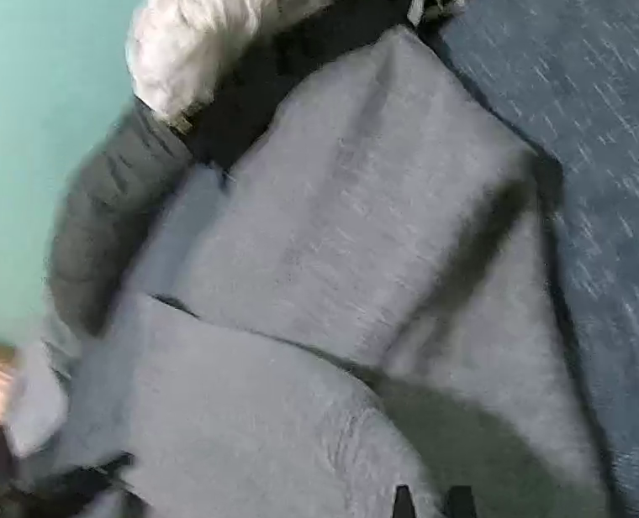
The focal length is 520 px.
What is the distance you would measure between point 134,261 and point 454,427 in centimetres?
103.4

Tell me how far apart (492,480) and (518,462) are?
0.44 inches

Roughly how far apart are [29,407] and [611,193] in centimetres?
153.5

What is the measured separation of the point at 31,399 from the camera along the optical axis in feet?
4.305

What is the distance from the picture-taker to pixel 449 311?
209 mm

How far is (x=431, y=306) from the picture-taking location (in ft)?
0.698

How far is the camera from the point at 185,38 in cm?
69.5

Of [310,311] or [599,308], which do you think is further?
[310,311]

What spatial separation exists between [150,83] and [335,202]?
0.582 metres

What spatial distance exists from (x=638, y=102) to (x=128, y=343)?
0.794 meters

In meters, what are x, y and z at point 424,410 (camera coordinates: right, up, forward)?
(0.040, -0.059, 0.191)

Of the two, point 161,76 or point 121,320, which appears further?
point 121,320

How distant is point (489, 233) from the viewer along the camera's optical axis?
213 mm

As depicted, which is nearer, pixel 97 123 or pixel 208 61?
pixel 208 61

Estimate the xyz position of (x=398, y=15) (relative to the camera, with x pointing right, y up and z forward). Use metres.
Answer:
(0.058, 0.219, 0.419)

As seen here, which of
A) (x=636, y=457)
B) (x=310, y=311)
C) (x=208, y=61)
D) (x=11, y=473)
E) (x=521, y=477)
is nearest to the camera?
(x=636, y=457)

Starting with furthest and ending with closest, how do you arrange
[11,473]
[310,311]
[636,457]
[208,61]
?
[208,61] > [11,473] > [310,311] > [636,457]

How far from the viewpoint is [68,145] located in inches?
52.11

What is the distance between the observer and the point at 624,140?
18.2 cm

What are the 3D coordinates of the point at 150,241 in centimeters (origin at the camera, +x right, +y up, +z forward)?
(-34.7, 4.7, 102.5)

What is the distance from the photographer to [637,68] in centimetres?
19.3

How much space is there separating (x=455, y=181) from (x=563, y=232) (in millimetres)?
58

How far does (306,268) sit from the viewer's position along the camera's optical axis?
12.53 inches
